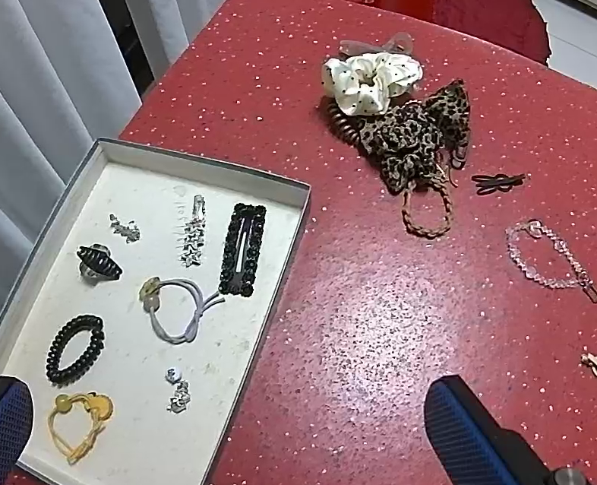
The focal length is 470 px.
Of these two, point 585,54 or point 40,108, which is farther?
point 585,54

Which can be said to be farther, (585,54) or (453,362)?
(585,54)

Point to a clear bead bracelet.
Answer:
[548, 257]

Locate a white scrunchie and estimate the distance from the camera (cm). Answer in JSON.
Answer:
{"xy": [372, 78], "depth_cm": 41.9}

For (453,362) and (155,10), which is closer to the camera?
(453,362)

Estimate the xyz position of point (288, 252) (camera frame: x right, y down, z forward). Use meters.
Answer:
(-0.008, 0.008, 0.375)

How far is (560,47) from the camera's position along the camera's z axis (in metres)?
1.353

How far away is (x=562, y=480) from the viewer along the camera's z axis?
72mm

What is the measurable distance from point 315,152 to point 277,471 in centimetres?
27.8

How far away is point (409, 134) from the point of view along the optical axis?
0.400 m

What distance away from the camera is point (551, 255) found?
38.3cm

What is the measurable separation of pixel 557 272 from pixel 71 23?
61.4 cm

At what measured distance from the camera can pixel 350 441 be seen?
31.7 cm

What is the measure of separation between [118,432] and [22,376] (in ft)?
0.334

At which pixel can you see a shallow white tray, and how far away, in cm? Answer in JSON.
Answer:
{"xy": [263, 305], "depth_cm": 36.0}

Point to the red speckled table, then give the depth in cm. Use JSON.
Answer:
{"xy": [391, 337], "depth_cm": 35.2}

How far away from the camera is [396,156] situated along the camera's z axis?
40.2 cm

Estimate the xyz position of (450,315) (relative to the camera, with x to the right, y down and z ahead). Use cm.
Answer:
(12.4, 5.8, 36.0)

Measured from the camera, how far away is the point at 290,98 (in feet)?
1.510

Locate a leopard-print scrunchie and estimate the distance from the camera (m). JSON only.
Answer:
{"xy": [418, 135], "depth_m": 0.398}

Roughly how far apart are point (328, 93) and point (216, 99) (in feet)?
0.386

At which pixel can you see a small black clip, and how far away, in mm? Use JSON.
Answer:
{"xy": [498, 181], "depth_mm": 412}

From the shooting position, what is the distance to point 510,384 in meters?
0.333
